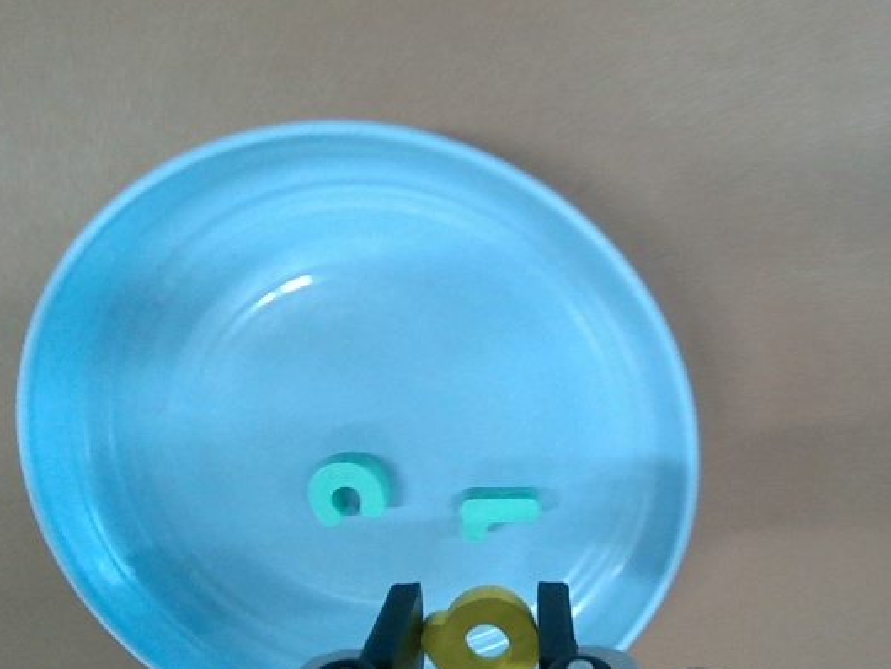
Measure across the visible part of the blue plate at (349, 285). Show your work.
Real span ≈ 19.0 cm
Edge pixels: (19, 443), (679, 358)
Apparent span = √((679 − 19)² + (443 − 358)²) = 665 px
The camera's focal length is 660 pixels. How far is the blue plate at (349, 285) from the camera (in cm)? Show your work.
Depth = focal length × real span ÷ apparent span = 660 × 19.0 ÷ 665 = 18.9 cm
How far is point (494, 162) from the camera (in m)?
0.164
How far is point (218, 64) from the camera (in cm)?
18.1
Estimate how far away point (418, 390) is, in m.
0.204
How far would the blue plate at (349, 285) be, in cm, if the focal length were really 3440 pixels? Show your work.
Depth = focal length × real span ÷ apparent span = 3440 × 19.0 ÷ 665 = 98.3 cm
